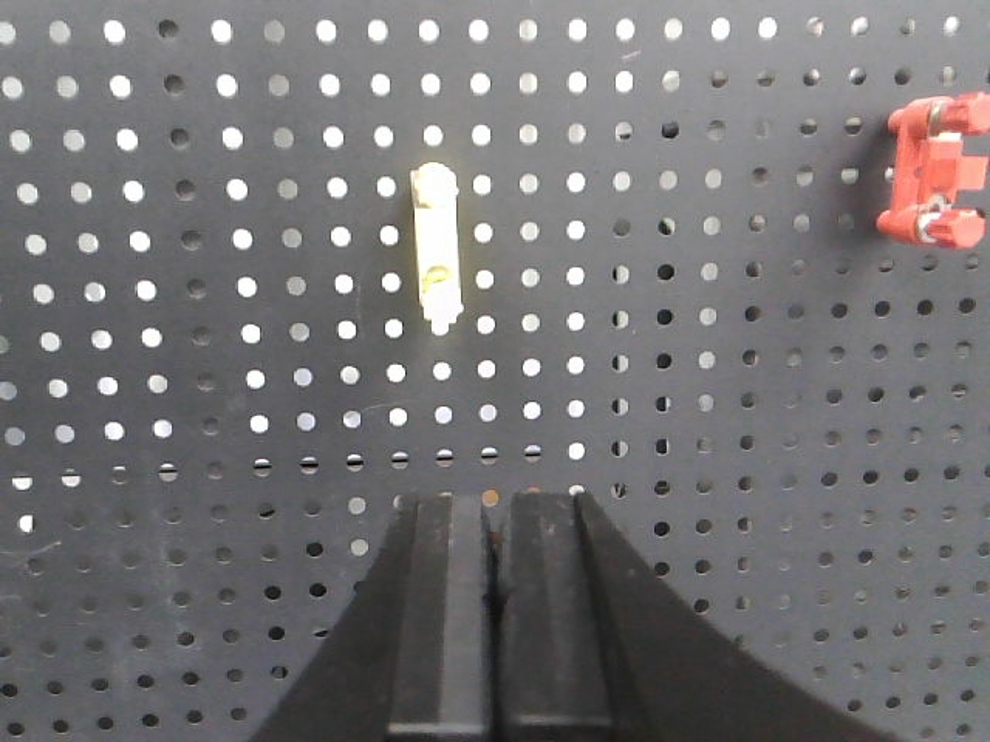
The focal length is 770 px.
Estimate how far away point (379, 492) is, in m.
0.277
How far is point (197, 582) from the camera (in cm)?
27.9
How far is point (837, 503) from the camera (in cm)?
29.5
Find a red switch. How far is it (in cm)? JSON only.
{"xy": [933, 169], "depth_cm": 24.3}
